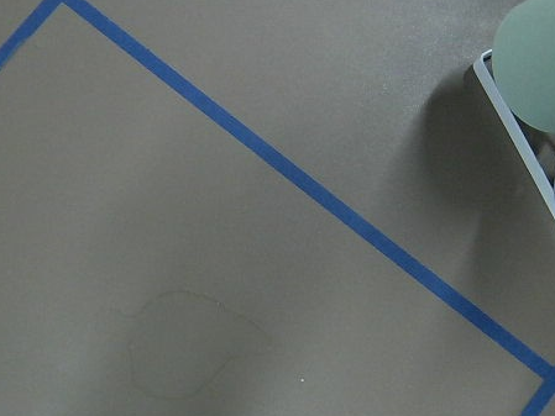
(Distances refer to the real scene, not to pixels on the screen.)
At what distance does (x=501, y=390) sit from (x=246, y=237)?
181mm

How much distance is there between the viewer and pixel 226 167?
357 millimetres

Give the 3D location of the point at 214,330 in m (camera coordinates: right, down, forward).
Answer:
(-0.038, 0.074, 0.350)

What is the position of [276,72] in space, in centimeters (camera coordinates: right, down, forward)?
(-0.1, -8.7, 36.1)

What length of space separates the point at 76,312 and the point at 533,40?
0.297 meters

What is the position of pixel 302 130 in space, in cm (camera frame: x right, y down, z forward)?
(1.6, -4.9, 35.9)

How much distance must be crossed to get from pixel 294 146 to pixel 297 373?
5.50 inches

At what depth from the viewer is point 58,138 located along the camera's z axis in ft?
1.171

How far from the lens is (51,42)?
1.185 ft

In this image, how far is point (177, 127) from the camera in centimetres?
35.8

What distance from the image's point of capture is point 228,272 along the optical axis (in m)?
0.353

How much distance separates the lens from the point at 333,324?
1.151 ft

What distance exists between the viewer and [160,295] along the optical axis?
35.1 cm

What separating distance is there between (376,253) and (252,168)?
0.094 metres

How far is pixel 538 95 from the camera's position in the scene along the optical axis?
28.4 cm

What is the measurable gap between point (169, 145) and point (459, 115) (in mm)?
184

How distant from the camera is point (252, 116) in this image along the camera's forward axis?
0.359 metres

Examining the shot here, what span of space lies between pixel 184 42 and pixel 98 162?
94mm
